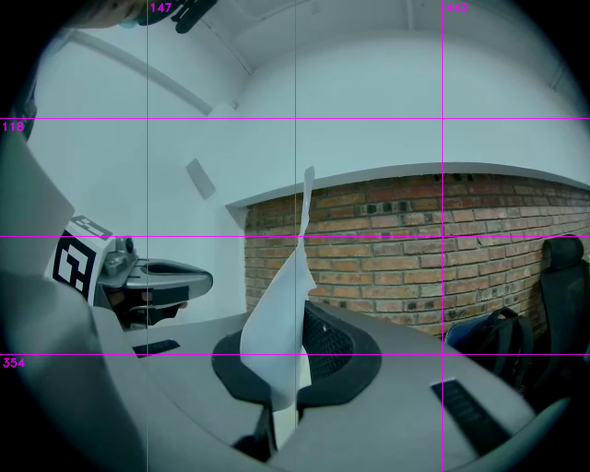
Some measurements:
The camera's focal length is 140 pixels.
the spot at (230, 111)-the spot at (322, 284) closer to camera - the spot at (322, 284)
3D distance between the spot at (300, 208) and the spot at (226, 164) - 21.9 in
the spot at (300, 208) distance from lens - 27.4 in
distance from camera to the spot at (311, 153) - 20.7 in
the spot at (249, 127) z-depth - 29.3 in
